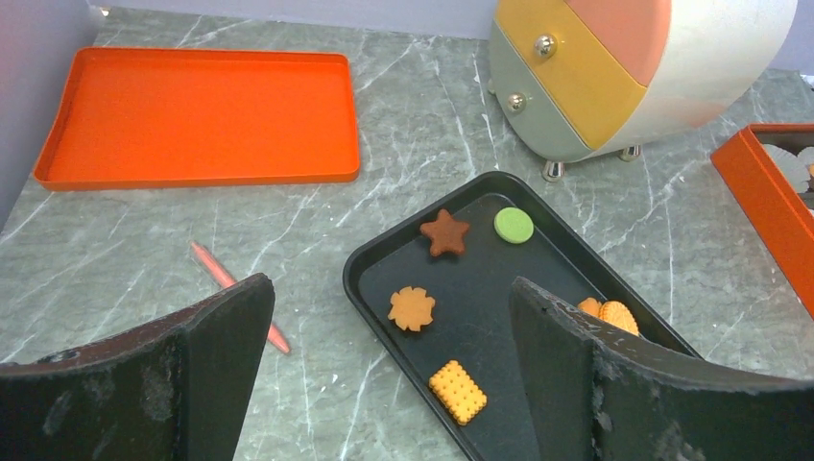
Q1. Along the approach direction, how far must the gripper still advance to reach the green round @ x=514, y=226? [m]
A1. The green round @ x=514, y=226 is 0.216 m ahead.

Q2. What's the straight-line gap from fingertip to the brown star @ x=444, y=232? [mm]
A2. 285 mm from the fingertips.

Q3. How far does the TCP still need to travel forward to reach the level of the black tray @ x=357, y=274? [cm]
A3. About 14.5 cm, forward only.

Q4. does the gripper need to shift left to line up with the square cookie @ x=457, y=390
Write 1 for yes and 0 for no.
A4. 0

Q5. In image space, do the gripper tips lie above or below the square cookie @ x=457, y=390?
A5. In the camera image, the gripper tips are above the square cookie @ x=457, y=390.

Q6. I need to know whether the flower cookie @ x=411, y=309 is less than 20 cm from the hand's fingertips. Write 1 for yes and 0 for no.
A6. 0

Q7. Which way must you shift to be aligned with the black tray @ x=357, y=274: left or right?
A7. Left, judging by the image.

